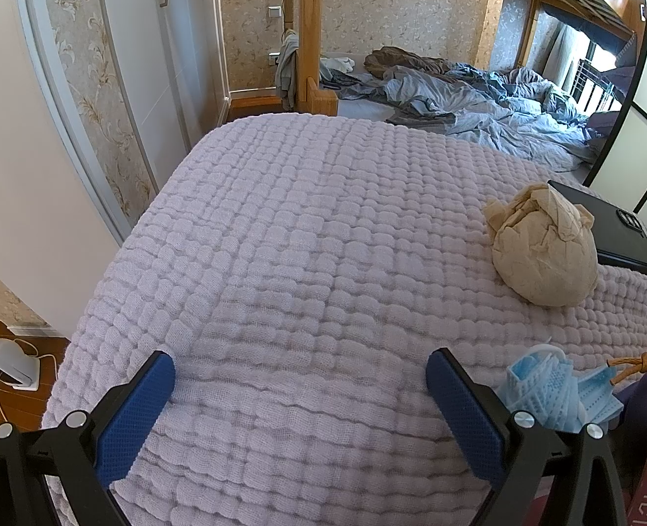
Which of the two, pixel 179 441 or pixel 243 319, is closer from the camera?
pixel 179 441

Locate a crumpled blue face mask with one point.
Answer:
(548,391)

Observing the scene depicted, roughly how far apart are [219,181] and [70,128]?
395 millimetres

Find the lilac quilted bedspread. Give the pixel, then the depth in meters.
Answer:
(282, 259), 0.149 meters

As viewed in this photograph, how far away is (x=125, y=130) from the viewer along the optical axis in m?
0.524

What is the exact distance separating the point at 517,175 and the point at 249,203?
0.221 m

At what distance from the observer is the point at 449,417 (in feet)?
0.301

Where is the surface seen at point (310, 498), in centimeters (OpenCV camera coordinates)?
(-0.3, 8.5, 8.5)

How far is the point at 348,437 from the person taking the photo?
101mm

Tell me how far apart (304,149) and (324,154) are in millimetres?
16

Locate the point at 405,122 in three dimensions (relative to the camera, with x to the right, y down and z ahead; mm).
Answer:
(308, -517, 1008)

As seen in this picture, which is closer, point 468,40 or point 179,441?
point 179,441

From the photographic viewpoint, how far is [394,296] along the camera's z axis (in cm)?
14.0

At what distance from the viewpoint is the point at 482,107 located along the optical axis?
1142 millimetres

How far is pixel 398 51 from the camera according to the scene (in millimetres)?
1519

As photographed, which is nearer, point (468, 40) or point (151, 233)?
point (151, 233)

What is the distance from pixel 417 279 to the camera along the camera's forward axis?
0.148 metres

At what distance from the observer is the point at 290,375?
0.115 metres

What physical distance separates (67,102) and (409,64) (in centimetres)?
174.0

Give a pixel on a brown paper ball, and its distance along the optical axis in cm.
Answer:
(545,259), 11.5 cm
